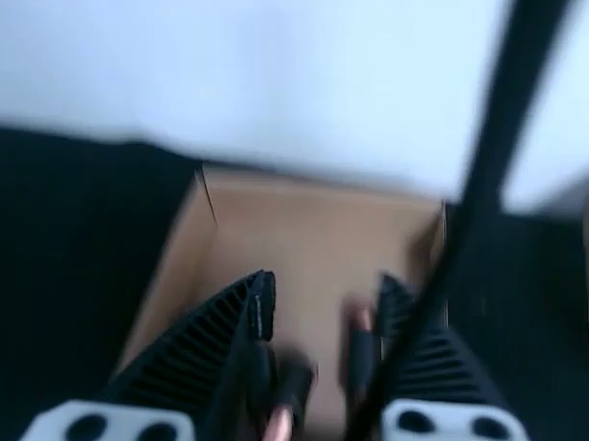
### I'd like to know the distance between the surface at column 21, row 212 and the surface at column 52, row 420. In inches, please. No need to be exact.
11 inches

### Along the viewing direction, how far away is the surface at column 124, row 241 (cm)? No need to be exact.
28 centimeters

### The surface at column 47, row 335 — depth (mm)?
251 millimeters

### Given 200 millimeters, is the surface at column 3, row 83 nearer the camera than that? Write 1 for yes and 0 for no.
0

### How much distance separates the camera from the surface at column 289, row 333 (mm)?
253 millimeters

